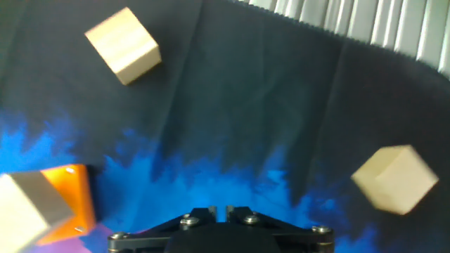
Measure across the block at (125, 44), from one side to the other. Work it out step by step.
Physical span ≈ 6.0 cm
Edge pixels: (105, 60), (145, 30)
Span in pixels = √((145 − 105)² + (60 − 30)²) = 50 px
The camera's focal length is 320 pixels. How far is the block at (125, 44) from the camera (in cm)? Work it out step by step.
Depth = focal length × physical span ÷ span in pixels = 320 × 6.0 ÷ 50 = 38.4 cm
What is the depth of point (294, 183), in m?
0.44
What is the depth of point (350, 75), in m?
0.47
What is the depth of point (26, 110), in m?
0.41
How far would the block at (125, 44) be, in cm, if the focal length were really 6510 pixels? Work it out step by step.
Depth = focal length × physical span ÷ span in pixels = 6510 × 6.0 ÷ 50 = 781.2 cm
